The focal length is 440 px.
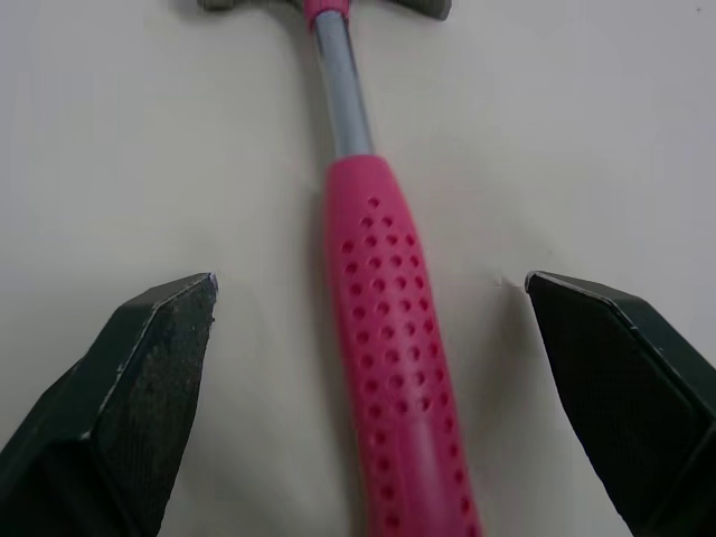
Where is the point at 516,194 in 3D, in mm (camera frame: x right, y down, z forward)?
(40, -19, 111)

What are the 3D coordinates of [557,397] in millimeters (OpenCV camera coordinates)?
(43, 27, 93)

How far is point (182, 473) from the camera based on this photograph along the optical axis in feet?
0.28

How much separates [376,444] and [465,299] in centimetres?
3.8

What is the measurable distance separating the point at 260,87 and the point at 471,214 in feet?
0.21

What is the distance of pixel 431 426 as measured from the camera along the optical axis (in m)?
0.08

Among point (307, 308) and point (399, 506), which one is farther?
point (307, 308)

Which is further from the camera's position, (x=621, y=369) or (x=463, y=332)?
(x=463, y=332)

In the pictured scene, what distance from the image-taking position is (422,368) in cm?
8.3

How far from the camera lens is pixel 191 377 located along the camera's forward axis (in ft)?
0.27

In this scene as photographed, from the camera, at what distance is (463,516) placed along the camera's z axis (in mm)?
77

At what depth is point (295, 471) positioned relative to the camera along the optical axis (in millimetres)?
86

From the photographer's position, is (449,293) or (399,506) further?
(449,293)

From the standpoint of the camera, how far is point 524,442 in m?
0.09

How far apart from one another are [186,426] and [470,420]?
5.6cm

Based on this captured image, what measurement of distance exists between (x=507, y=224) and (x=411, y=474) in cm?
6.2

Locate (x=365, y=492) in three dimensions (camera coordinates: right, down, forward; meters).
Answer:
(0.002, 0.043, 0.084)

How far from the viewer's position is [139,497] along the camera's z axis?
0.06m

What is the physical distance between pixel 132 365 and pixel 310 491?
45mm

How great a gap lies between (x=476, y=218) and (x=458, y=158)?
0.056ft

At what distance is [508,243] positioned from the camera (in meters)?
0.11
